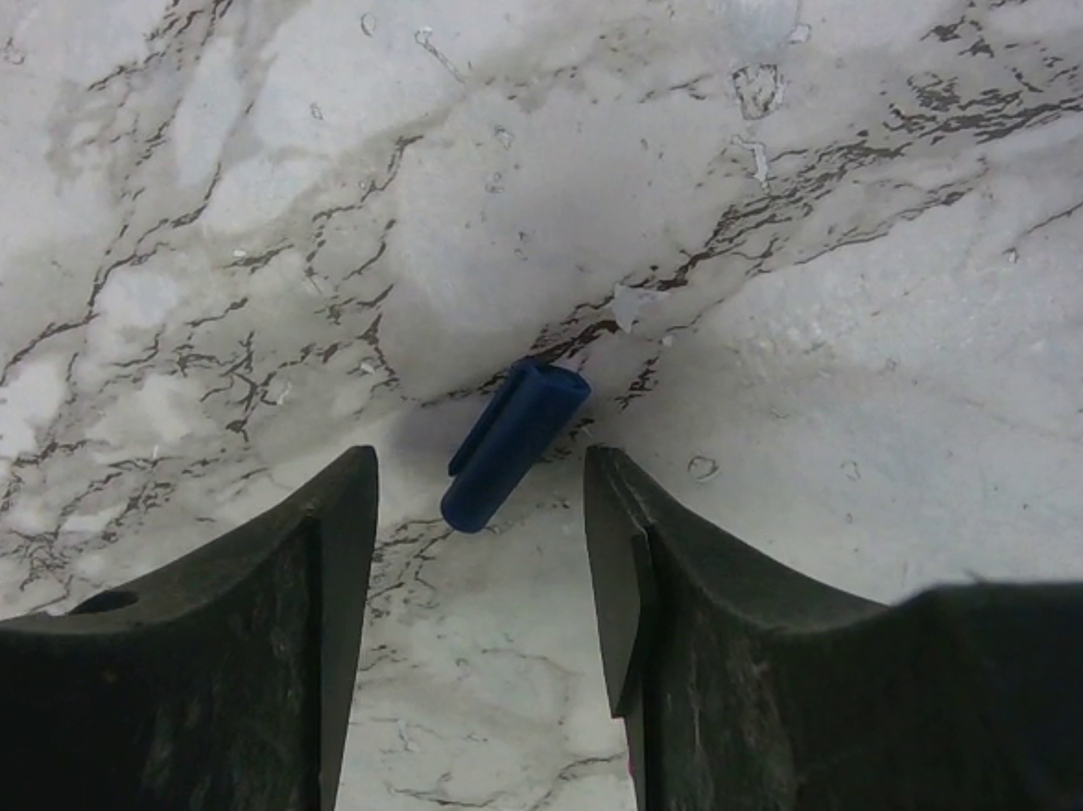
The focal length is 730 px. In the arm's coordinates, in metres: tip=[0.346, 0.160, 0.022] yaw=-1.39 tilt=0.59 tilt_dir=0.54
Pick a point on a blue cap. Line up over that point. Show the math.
Blue cap: at (515, 413)
Going straight down, the gripper lands at: (481, 461)
Offset right in the image ≈ 0.008 m
Offset up in the image ≈ 0.012 m
Image right, in the arm's axes = (cos(yaw), sin(yaw)) = (cos(-1.39), sin(-1.39)) = (0.180, -0.984)
Image up, in the arm's axes = (-sin(yaw), cos(yaw)) = (0.984, 0.180)
Move = offset right * image right + offset up * image up = 0.008 * (0.180, -0.984) + 0.012 * (0.984, 0.180) = (0.013, -0.006) m
Target = tip + move = (0.346, 0.160) + (0.013, -0.006) = (0.359, 0.154) m
Length of the move = sqrt(0.013^2 + (-0.006)^2) = 0.014 m
Already lined up (within 0.02 m)? 0.014 < 0.02, so yes
